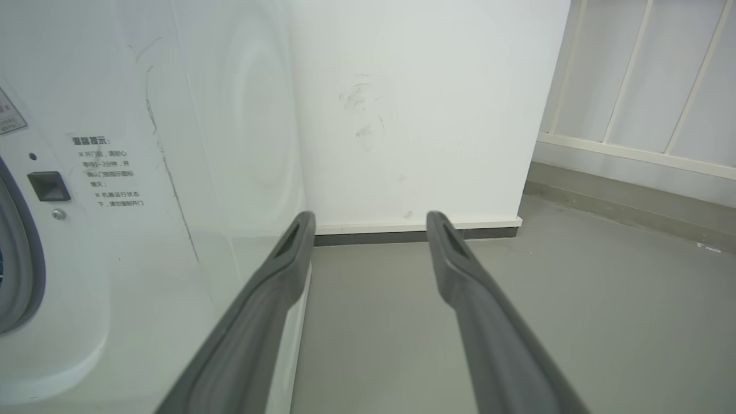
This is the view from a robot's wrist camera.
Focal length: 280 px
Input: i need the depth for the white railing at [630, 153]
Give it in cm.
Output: Depth: 119.7 cm.
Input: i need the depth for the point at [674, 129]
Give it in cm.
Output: Depth: 110.7 cm.
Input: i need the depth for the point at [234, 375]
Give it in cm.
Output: Depth: 5.5 cm.
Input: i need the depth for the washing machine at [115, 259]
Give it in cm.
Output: Depth: 20.0 cm.
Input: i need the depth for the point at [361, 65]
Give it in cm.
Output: Depth: 72.3 cm.
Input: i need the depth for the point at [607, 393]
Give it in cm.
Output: Depth: 50.8 cm.
